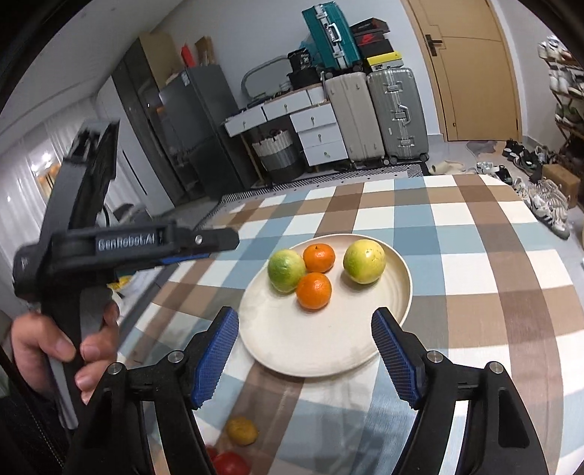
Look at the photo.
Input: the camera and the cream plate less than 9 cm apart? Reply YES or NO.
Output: NO
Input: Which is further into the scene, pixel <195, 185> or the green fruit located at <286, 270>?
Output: Pixel <195, 185> is the more distant one.
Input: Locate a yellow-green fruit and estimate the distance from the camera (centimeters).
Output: <364, 261>, 24 cm
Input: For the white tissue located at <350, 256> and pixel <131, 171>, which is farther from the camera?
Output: No white tissue in view, so I can't say.
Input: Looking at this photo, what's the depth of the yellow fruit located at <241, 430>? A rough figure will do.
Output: It's roughly 15 cm from the lens.
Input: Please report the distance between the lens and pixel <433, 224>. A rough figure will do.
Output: 30 cm from the camera.
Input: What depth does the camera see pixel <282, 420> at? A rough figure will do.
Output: The camera is 16 cm from pixel <282, 420>.
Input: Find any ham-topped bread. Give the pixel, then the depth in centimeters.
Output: No ham-topped bread in view, so I can't say.
